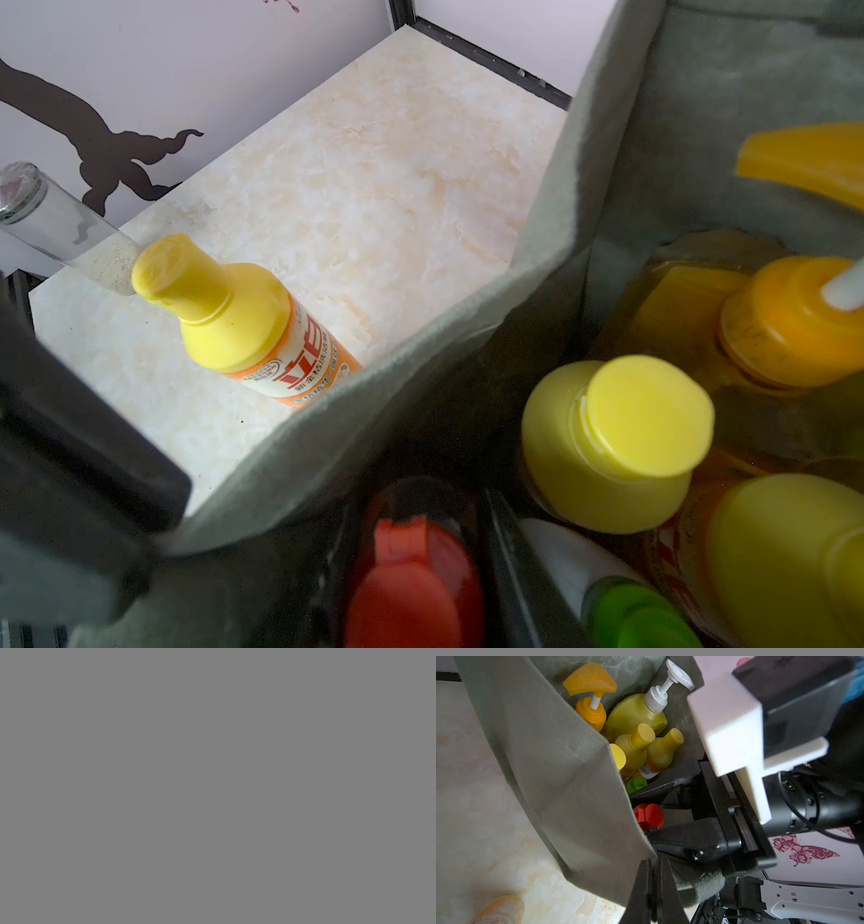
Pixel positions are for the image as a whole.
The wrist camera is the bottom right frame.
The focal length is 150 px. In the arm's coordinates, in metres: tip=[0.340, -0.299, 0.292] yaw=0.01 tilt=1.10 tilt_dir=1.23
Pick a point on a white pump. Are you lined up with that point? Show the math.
White pump: at (634, 716)
Spot straight below the gripper: (575, 874)
Gap right in the image ≈ 0.008 m
Gap up in the image ≈ 0.216 m
Image right, in the arm's axes = (cos(yaw), sin(yaw)) = (cos(0.01), sin(0.01)) = (1.000, 0.010)
Image up, in the arm's axes = (-sin(yaw), cos(yaw)) = (-0.010, 1.000)
Move = gap right · image right + gap up · image up = 0.008 · (1.000, 0.010) + 0.216 · (-0.010, 1.000) = (0.006, 0.216) m
New position = tip + move = (0.340, -0.299) + (0.006, 0.216) = (0.346, -0.083) m
Length of the move = √(0.006² + 0.216²) = 0.216 m
Lined up (within 0.02 m)? 0.216 ≥ 0.02, so no
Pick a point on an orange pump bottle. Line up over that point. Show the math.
Orange pump bottle: at (591, 711)
Spot straight below the gripper: (575, 874)
Gap right in the image ≈ -0.057 m, ignoring height (the point only appears right of the landing spot because of the viewpoint)
Gap up in the image ≈ 0.156 m
Image right, in the arm's axes = (cos(yaw), sin(yaw)) = (cos(0.01), sin(0.01)) = (1.000, 0.010)
Image up, in the arm's axes = (-sin(yaw), cos(yaw)) = (-0.010, 1.000)
Move = gap right · image right + gap up · image up = -0.057 · (1.000, 0.010) + 0.156 · (-0.010, 1.000) = (-0.059, 0.155) m
New position = tip + move = (0.340, -0.299) + (-0.059, 0.155) = (0.281, -0.144) m
Length of the move = √((-0.059)² + 0.155²) = 0.166 m
Already lined up (within 0.02 m)? 0.166 ≥ 0.02, so no
